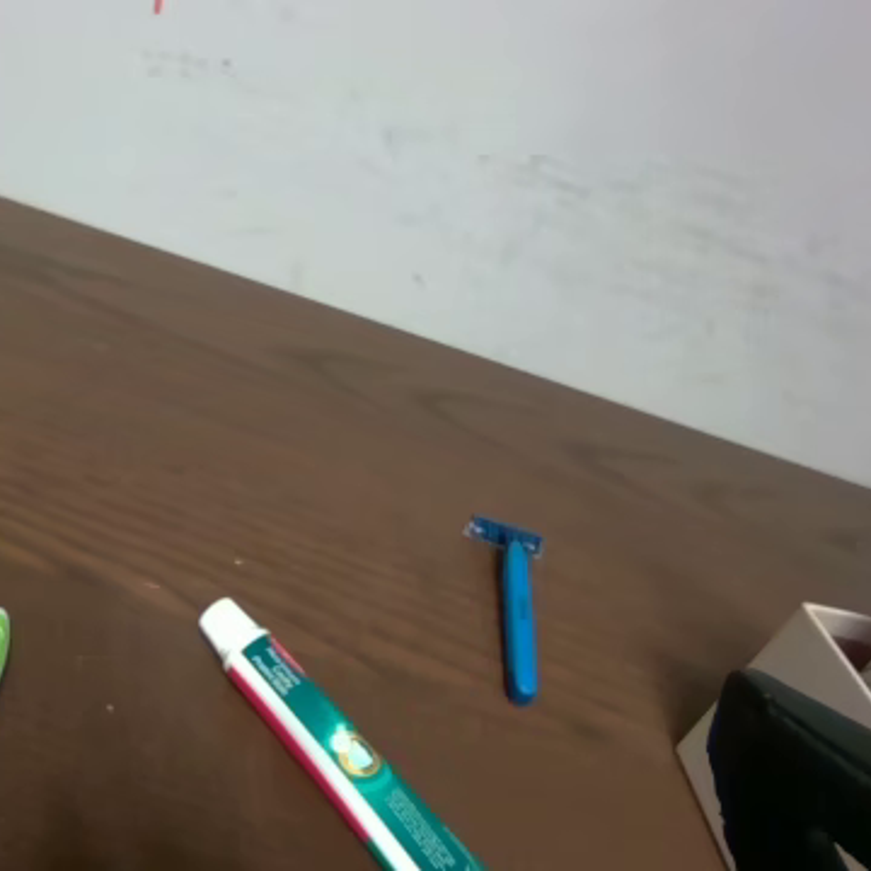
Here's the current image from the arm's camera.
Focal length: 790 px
The blue razor within 80 centimetres of the fingers' ends?
=> yes
The tube @ (388, 814) within 11 centimetres of the fingers' ends?
=> no
